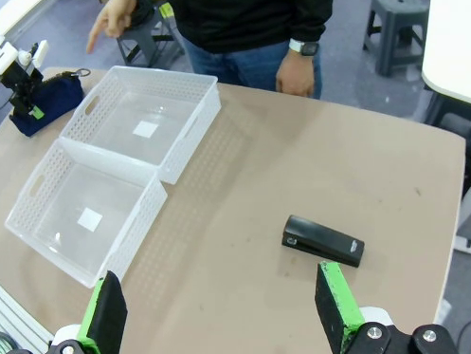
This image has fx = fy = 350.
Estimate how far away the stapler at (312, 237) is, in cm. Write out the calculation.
True size ~ 11.2 cm
Edges: (284, 229), (362, 253)
Size in pixels = sqrt((362 - 284)**2 + (253 - 229)**2) = 82 px
Depth = focal length * true size / size in pixels = 350 * 11.2 / 82 = 47.8 cm
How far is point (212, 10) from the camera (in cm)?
66.1
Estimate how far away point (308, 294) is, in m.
0.47
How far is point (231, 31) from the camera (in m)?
0.71
